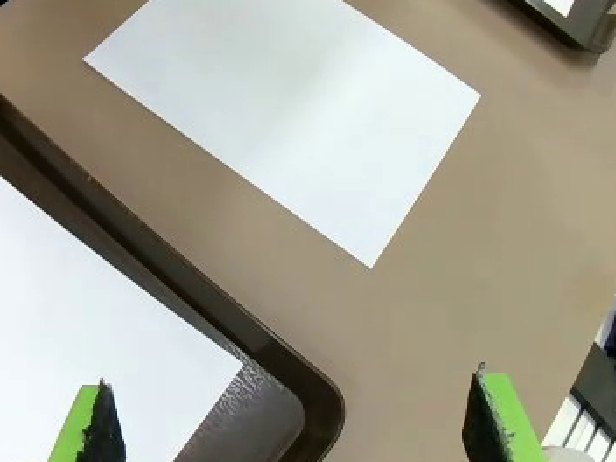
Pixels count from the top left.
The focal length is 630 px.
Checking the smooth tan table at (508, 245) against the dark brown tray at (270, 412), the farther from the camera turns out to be the smooth tan table.
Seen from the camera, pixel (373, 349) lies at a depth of 47 cm.
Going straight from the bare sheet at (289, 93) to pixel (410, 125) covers 11 cm.
